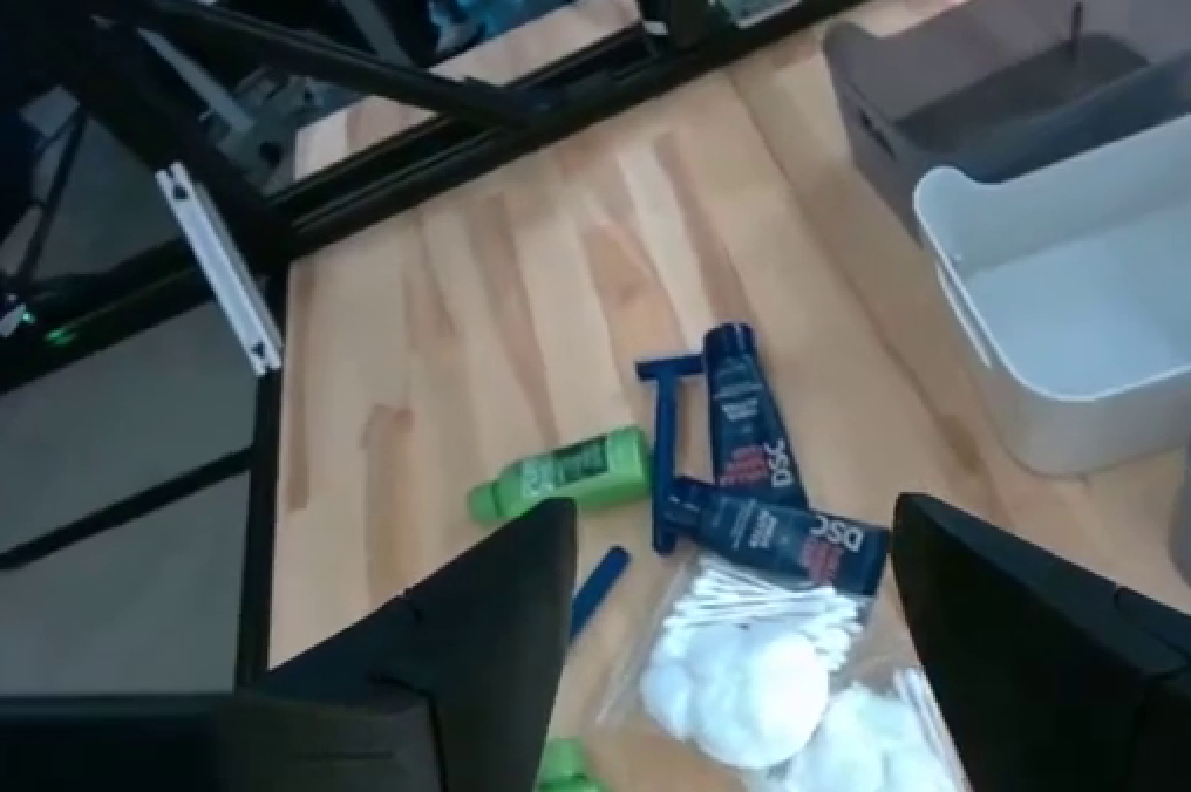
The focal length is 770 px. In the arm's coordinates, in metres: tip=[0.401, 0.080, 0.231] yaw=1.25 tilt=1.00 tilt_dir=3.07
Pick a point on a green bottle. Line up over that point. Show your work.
Green bottle: at (596, 472)
Going straight down, the gripper lands at: (912, 775)
Error right in the picture ≈ -0.131 m
Error up in the picture ≈ 0.145 m
Picture right, in the arm's axes = (cos(yaw), sin(yaw)) = (cos(1.25), sin(1.25)) = (0.315, 0.949)
Picture up, in the arm's axes = (-sin(yaw), cos(yaw)) = (-0.949, 0.315)
Move = error right × picture right + error up × picture up = -0.131 × (0.315, 0.949) + 0.145 × (-0.949, 0.315) = (-0.179, -0.079) m
New position = tip + move = (0.401, 0.080) + (-0.179, -0.079) = (0.222, 0.001) m
Distance to move = √((-0.179)² + (-0.079)²) = 0.196 m
Lined up before moving (within 0.02 m)? 0.196 ≥ 0.02, so no
